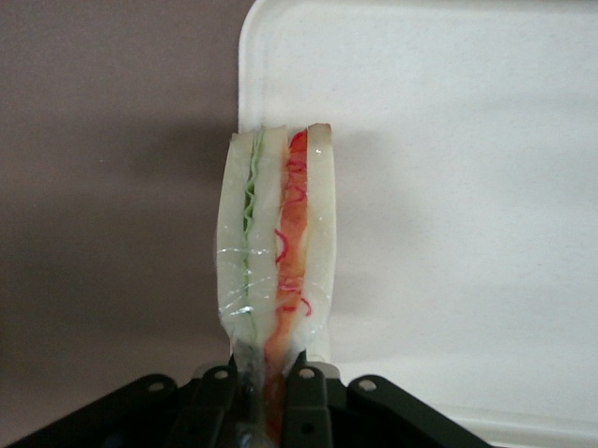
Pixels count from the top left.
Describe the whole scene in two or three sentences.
A black gripper at the bottom of the view holds a sandwich in clear wrapping, with pale bread and green and red-orange fillings. Behind it, a white tray with a rounded corner covers the right side. A plain brownish-grey surface fills the left side.
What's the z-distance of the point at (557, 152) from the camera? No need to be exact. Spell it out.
Nineteen centimetres.
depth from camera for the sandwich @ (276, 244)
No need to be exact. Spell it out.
Thirteen centimetres.
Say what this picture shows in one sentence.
A black gripper is holding a plastic-wrapped sandwich, possibly a toy one, over the edge of a white tray.
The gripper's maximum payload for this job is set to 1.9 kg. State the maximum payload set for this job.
The maximum payload is set to 1.9 kg.
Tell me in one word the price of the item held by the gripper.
Unknown
